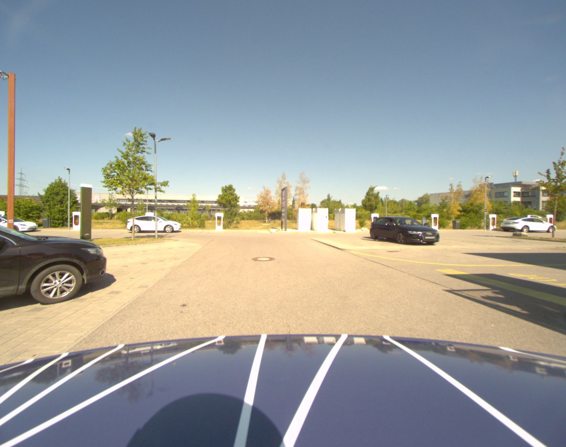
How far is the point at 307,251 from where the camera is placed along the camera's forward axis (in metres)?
10.6

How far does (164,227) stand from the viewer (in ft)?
68.4

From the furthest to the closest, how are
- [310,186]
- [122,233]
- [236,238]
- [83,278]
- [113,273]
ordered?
[310,186]
[122,233]
[236,238]
[113,273]
[83,278]

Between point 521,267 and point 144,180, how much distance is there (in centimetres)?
1557

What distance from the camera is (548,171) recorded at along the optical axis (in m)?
15.5

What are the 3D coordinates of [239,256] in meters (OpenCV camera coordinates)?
(-1.77, 1.30, 9.42)

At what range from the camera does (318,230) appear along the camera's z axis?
76.6 ft

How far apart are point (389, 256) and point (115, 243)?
13.3 m

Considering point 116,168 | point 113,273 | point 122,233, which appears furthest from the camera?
point 122,233

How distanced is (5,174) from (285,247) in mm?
10357

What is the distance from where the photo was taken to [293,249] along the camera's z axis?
36.0 ft

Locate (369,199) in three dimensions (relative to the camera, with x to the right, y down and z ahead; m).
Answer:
(12.56, -3.59, 36.25)

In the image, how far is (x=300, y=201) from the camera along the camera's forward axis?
43135 mm

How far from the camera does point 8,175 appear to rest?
21.9ft

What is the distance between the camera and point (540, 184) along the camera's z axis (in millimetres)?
16614

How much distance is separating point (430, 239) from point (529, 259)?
3424mm

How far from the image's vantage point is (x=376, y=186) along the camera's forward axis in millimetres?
36125

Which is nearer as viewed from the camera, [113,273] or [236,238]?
[113,273]

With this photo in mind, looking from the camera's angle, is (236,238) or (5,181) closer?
(5,181)

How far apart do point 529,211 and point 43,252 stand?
380 ft

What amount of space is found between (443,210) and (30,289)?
2877 inches

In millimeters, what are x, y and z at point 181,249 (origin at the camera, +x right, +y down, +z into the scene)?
(-4944, 1261, 11161)

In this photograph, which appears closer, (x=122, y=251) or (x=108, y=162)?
(x=122, y=251)
